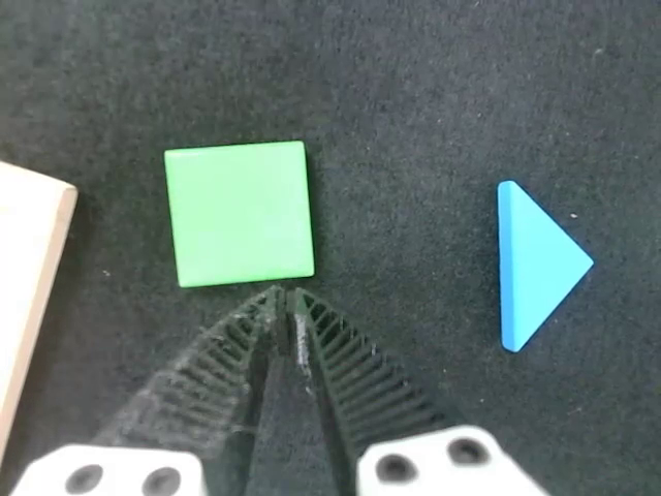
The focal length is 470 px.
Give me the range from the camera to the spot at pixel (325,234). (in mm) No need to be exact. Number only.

134

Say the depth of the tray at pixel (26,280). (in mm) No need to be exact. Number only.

125

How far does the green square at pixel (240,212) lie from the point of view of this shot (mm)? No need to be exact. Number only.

123

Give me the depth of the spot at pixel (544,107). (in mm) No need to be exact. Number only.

136

